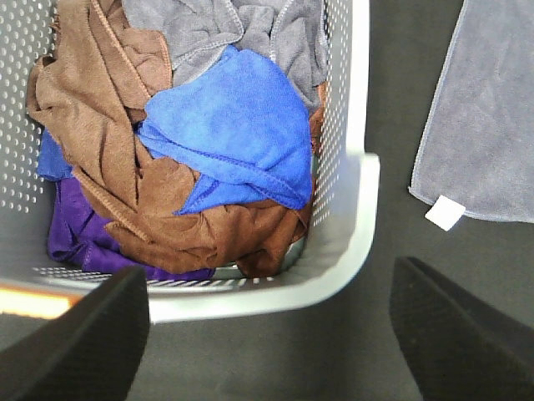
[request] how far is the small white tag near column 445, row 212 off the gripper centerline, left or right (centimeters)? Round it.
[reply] Looks like 18 centimeters to the right.
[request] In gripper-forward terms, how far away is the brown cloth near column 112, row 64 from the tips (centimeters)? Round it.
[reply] Around 27 centimeters to go.
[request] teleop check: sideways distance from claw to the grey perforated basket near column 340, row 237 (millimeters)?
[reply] Should be 43 millimeters to the right.
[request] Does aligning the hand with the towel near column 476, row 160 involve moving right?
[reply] yes
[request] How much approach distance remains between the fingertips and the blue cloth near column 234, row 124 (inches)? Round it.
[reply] 10 inches forward.
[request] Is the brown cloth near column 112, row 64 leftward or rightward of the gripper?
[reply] Left, no doubt.
